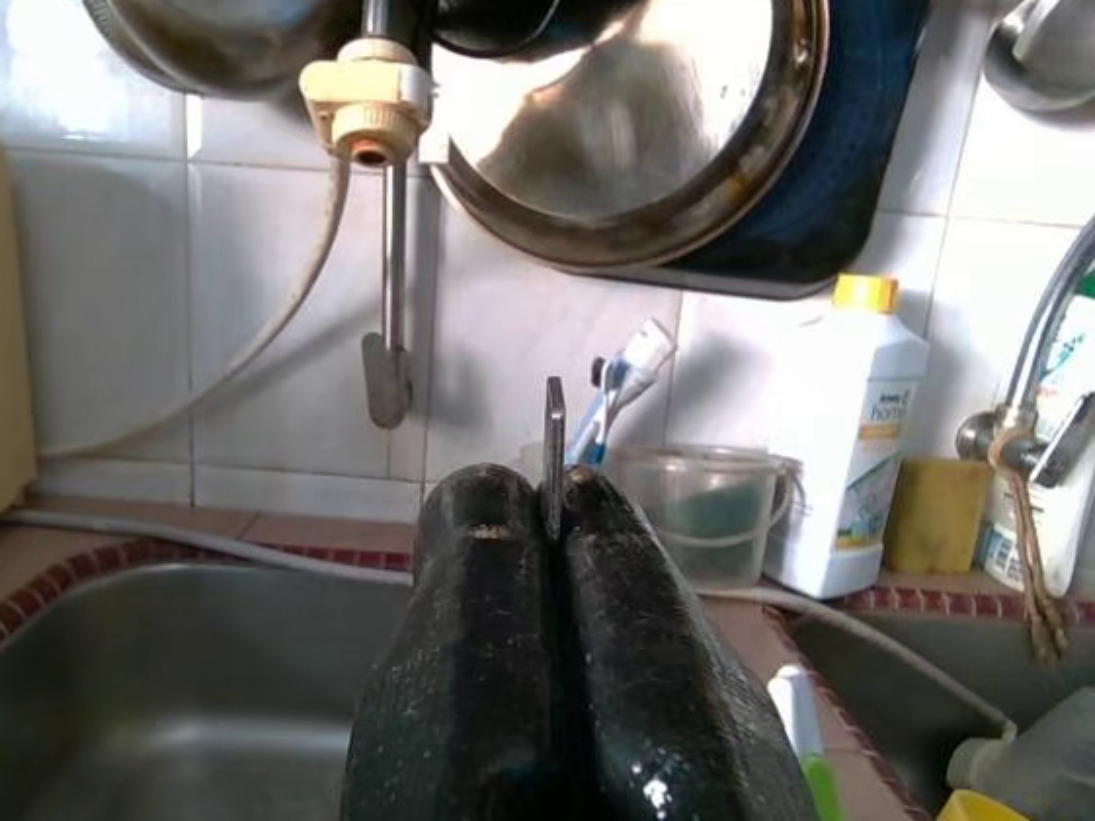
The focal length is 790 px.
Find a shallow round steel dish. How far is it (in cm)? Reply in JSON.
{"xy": [611, 145], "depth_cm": 49.3}
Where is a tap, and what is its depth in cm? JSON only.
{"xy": [1037, 457], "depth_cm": 54.8}
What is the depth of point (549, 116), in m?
0.499
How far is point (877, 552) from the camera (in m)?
0.561
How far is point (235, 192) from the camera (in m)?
0.576
